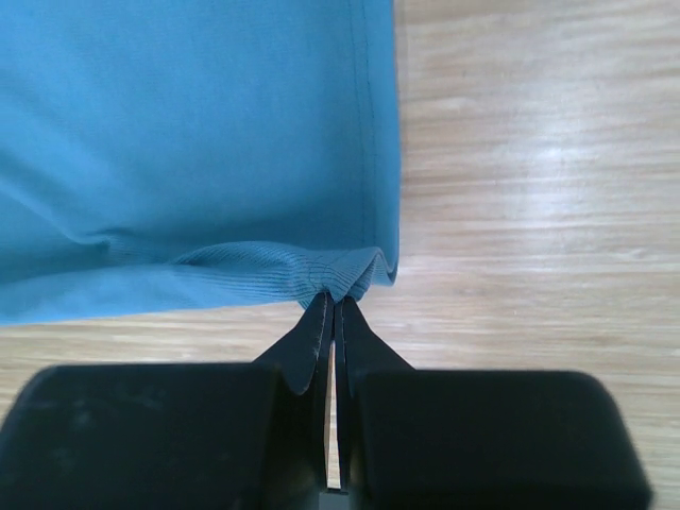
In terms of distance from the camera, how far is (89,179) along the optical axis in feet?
0.675

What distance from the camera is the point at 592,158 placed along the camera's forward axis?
0.544ft

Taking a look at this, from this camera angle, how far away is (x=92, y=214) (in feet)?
0.703

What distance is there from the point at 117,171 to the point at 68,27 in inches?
2.46

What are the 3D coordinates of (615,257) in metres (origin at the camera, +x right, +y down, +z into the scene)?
(0.120, 0.001, 0.181)

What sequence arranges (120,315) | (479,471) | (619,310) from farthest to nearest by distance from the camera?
(120,315) → (619,310) → (479,471)

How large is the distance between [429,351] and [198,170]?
0.484 feet

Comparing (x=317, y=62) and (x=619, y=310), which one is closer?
(x=317, y=62)

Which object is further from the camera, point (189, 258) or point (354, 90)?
point (189, 258)

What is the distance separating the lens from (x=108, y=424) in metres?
0.032

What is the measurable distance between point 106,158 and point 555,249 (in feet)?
0.701

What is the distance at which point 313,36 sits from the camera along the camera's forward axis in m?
0.163

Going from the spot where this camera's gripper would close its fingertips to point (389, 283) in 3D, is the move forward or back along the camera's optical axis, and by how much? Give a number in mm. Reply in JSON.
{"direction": "forward", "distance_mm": 51}

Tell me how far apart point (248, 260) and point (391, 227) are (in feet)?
0.218

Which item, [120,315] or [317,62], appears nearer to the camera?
[317,62]

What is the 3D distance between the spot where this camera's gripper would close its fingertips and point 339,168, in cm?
6.5

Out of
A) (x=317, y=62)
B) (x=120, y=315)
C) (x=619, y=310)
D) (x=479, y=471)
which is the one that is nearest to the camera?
(x=479, y=471)

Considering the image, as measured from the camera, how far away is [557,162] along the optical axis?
0.169m

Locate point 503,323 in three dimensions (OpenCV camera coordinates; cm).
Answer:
(8.0, 3.4, 20.4)

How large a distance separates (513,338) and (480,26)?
5.58 inches

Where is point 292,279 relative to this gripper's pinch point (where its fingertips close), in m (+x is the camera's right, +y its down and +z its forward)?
(-0.016, -0.008, 0.012)

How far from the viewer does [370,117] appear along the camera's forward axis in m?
0.171

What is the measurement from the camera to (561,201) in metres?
0.175

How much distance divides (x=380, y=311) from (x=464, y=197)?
7.2 centimetres

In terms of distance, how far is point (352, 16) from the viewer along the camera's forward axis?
15.8 centimetres

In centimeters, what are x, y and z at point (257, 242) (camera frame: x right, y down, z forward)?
(-3.9, -0.6, 19.6)

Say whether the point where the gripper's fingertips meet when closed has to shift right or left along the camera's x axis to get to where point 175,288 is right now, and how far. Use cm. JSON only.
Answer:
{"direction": "left", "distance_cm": 8.2}
